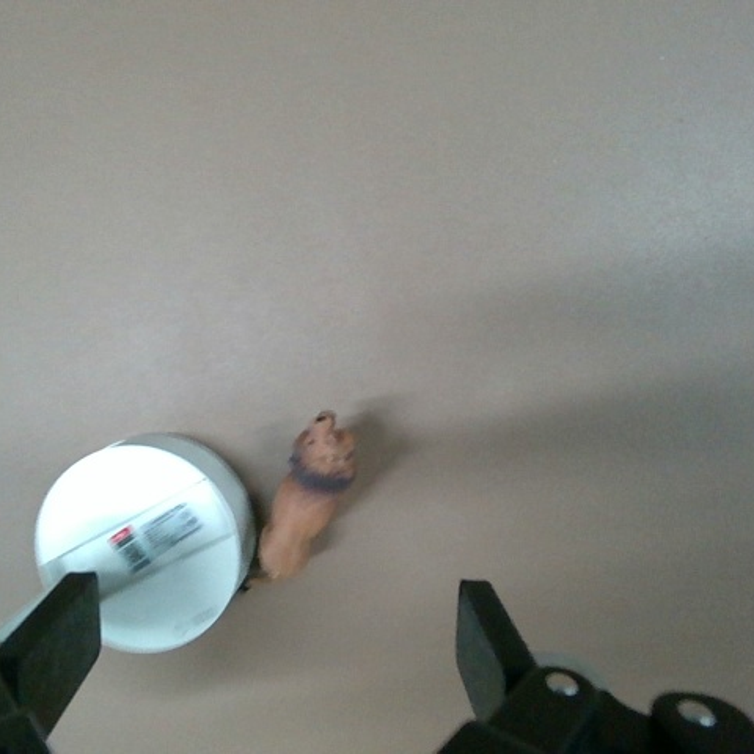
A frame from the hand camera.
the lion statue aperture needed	3.1cm
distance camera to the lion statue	29.1cm
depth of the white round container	33.8cm
